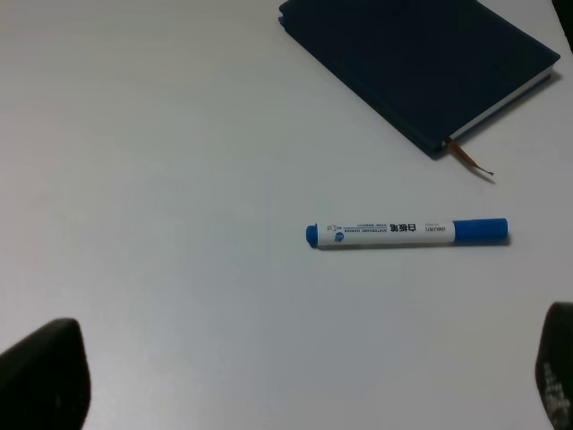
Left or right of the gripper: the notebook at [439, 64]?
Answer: right
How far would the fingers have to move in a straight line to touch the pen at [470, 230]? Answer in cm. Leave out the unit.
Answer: 29
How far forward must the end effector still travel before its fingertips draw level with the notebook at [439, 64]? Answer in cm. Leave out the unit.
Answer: 38
